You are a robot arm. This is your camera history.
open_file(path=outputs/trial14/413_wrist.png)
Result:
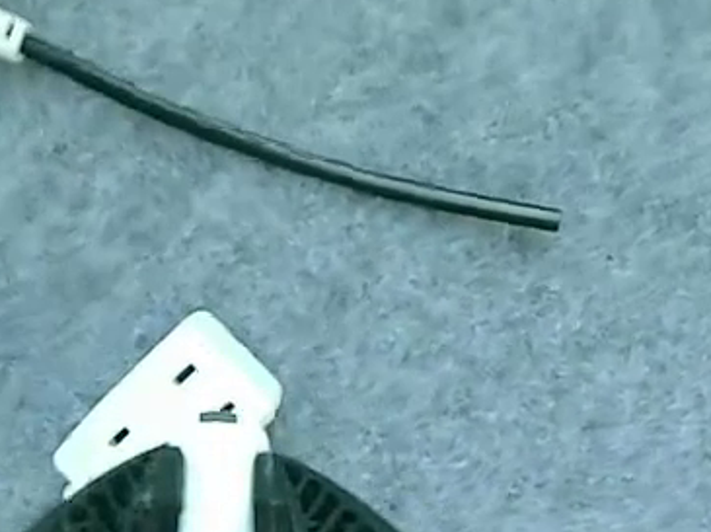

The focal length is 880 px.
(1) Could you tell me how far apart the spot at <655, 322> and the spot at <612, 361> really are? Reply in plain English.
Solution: The distance from the spot at <655, 322> to the spot at <612, 361> is 0.5 inches.
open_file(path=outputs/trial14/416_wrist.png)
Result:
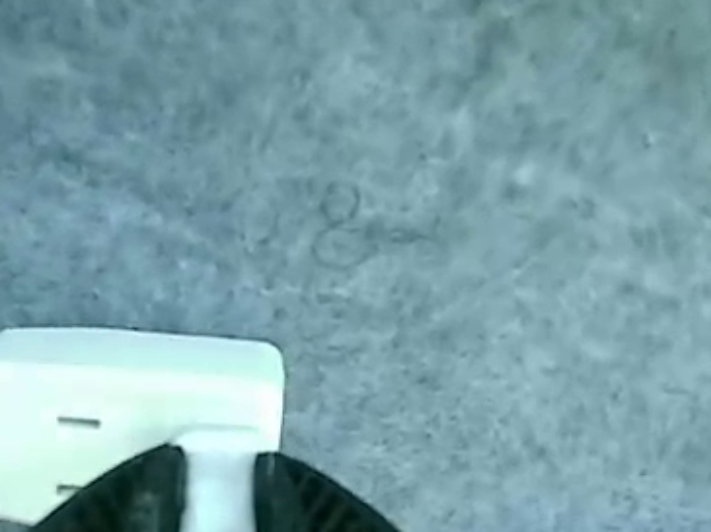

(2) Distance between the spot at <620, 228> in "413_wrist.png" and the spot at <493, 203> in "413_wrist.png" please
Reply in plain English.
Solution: The spot at <493, 203> in "413_wrist.png" lies at a distance from the spot at <620, 228> in "413_wrist.png" of about 1.3 inches.
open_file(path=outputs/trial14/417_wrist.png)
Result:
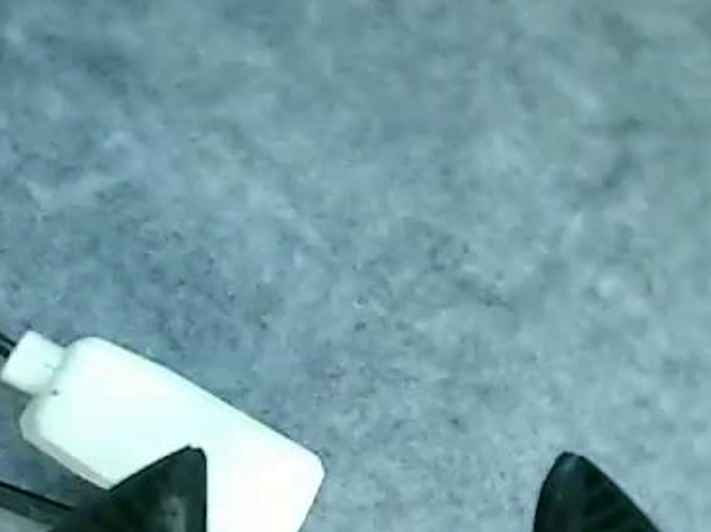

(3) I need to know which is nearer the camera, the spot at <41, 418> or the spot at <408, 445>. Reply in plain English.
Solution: In this photo, of the spot at <41, 418> and the spot at <408, 445>, the one closer to the camera is the spot at <41, 418>.
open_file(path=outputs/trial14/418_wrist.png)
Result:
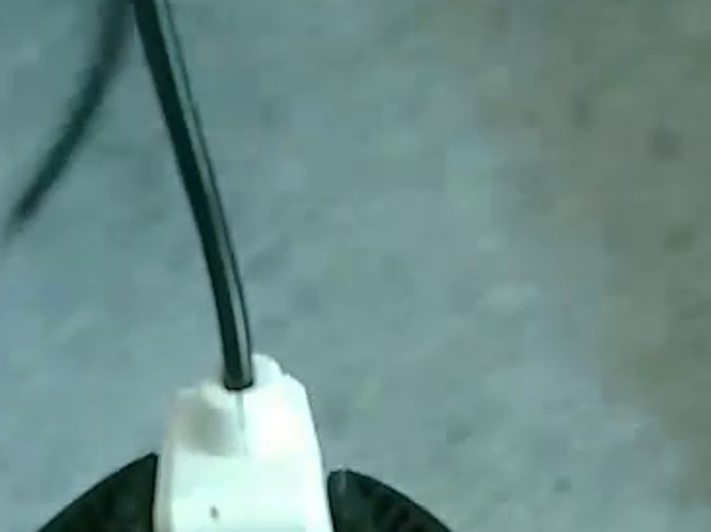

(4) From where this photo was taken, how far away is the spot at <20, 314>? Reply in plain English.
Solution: The z-distance from the camera to the spot at <20, 314> is 7.3 inches.
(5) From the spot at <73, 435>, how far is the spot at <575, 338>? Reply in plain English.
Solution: The estimated distance from the spot at <575, 338> to the spot at <73, 435> is 5.8 inches.
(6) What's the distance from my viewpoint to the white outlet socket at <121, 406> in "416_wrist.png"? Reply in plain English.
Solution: From where the picture was taken, the white outlet socket at <121, 406> in "416_wrist.png" is about 5.3 inches away.
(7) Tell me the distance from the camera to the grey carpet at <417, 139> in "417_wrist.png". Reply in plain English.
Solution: The distance from the camera to the grey carpet at <417, 139> in "417_wrist.png" is 6.2 inches.
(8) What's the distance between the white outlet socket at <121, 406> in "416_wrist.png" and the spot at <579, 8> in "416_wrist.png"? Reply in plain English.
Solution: From the white outlet socket at <121, 406> in "416_wrist.png" to the spot at <579, 8> in "416_wrist.png" it is 3.7 inches.
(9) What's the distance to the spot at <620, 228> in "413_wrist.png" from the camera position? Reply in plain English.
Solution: Measured from the camera, the spot at <620, 228> in "413_wrist.png" is 8.6 inches away.
